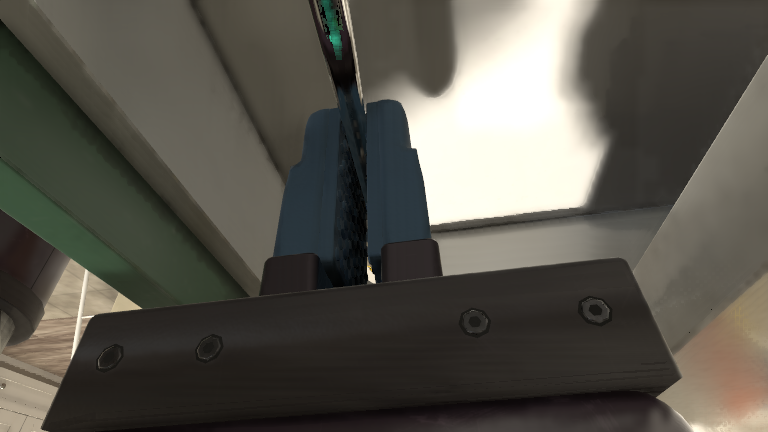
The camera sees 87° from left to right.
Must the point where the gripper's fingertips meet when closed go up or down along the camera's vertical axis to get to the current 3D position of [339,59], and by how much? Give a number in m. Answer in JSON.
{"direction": "up", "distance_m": 0.018}

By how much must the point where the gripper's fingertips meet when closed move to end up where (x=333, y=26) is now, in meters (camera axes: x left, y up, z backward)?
(0.006, 0.024, 0.035)

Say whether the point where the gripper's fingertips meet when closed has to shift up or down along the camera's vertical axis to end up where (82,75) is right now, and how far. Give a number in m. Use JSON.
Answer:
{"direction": "up", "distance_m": 0.020}

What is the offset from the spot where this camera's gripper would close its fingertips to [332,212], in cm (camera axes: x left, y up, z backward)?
(0.6, -1.9, 3.9)

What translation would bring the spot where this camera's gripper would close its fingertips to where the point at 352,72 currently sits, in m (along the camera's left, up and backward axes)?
(0.002, 0.016, 0.028)

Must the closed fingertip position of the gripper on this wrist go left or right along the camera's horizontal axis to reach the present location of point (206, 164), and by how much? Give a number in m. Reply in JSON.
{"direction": "left", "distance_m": 0.070}

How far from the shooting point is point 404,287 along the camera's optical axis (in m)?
0.068

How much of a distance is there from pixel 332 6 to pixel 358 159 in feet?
0.135

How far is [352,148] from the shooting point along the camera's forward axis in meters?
0.116

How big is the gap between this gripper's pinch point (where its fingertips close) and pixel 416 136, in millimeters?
115

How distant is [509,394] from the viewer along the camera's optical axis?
2.20 inches

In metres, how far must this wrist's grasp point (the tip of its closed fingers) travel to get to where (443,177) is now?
0.144

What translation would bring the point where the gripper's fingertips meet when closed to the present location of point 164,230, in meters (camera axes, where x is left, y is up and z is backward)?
(0.080, -0.026, -0.029)

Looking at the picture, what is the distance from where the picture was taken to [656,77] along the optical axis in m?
0.212

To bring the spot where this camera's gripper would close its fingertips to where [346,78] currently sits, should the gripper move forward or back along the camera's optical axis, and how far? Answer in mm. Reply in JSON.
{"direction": "back", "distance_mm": 27}

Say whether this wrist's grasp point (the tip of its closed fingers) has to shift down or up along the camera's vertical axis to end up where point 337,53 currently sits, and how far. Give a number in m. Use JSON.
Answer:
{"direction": "up", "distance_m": 0.019}

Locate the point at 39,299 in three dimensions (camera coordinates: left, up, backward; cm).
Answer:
(26.5, -6.4, -31.2)

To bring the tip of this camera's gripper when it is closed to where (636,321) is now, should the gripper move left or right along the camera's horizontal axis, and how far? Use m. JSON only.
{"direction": "right", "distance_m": 0.042}
